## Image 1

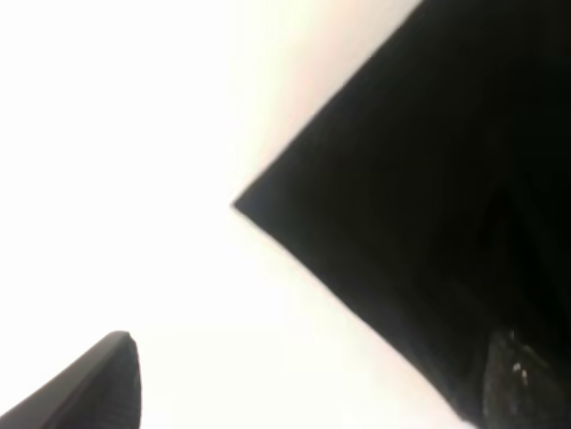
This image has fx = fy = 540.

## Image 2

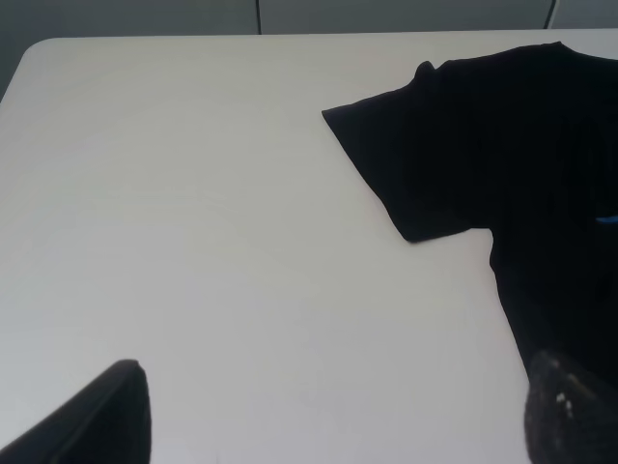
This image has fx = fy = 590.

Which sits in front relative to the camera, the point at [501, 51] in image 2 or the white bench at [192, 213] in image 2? The white bench at [192, 213] in image 2 is in front.
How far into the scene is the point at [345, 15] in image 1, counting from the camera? I'd say 16.6 cm.
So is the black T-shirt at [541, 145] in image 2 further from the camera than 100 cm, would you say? nope
